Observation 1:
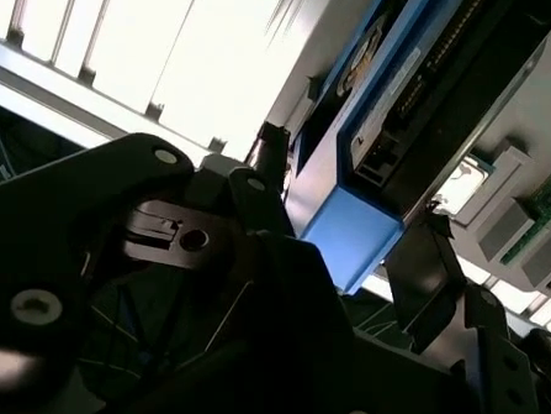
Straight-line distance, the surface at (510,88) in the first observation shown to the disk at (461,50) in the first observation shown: 15 mm.
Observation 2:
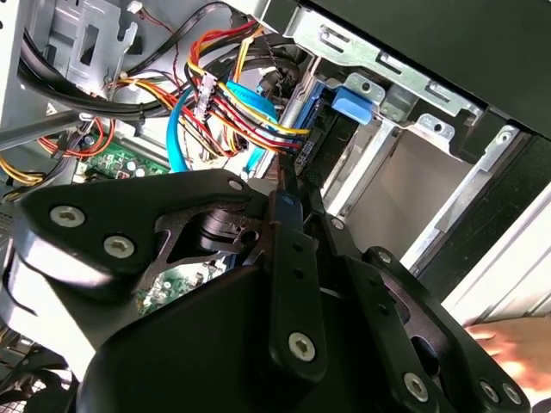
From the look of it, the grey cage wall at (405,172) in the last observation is 244 mm from the camera.
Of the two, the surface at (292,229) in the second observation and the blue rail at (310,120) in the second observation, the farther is the blue rail at (310,120) in the second observation.
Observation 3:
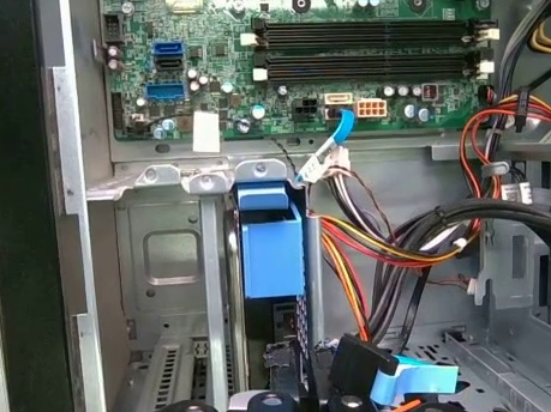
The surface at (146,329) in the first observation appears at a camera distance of 1383 mm.
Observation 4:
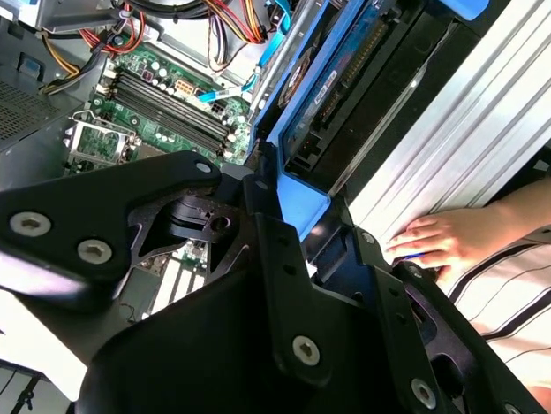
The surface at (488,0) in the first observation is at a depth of 105 mm.
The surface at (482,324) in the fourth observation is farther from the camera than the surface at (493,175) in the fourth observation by 140 mm.
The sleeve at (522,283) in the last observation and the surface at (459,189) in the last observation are 204 mm apart.
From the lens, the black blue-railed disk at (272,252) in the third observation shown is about 164 mm away.
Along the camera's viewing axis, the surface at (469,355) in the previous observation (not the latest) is 310 mm out.
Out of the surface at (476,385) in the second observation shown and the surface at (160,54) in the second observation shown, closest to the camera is the surface at (476,385) in the second observation shown.
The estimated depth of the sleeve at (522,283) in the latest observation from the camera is 539 mm.
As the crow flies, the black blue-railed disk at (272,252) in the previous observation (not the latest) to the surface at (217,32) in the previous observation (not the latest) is 179 mm.
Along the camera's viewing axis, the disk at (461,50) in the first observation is 110 mm out.
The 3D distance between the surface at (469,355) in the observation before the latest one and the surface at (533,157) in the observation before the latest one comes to 132 mm.
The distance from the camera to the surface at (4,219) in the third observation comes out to 136 mm.
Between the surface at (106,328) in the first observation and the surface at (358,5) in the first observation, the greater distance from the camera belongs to the surface at (106,328) in the first observation.
